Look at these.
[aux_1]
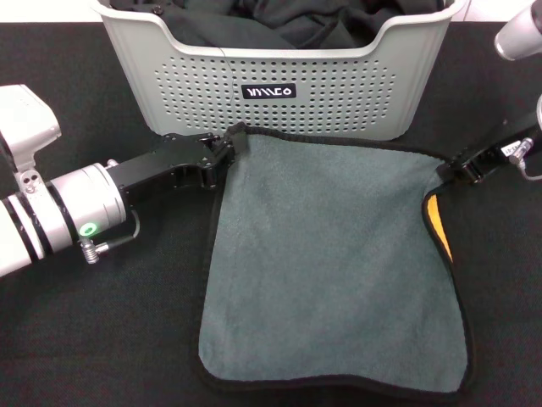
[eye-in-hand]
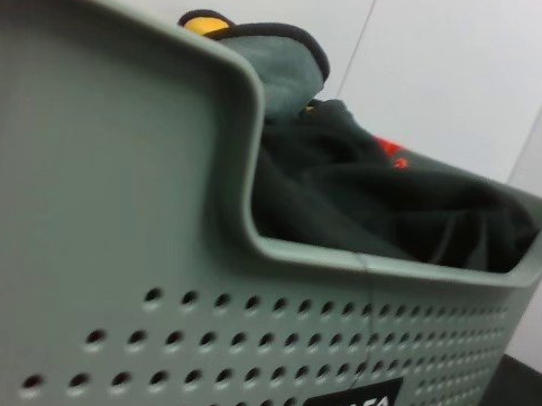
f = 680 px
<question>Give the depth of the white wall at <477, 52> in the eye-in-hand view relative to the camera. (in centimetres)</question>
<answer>I'd estimate 71.3 centimetres.</answer>
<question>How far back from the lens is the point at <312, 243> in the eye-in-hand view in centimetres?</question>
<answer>Depth: 18.4 centimetres.</answer>
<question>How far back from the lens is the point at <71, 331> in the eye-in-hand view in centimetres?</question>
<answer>About 13.6 centimetres.</answer>
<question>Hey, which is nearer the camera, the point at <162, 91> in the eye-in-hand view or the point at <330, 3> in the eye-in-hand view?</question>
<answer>It's the point at <162, 91> in the eye-in-hand view.</answer>
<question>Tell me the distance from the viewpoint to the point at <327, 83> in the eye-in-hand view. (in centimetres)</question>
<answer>The depth is 56.9 centimetres.</answer>
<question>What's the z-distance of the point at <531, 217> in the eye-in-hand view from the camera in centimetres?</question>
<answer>I'd say 34.3 centimetres.</answer>
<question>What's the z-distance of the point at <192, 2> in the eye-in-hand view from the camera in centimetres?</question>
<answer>Approximately 44.9 centimetres.</answer>
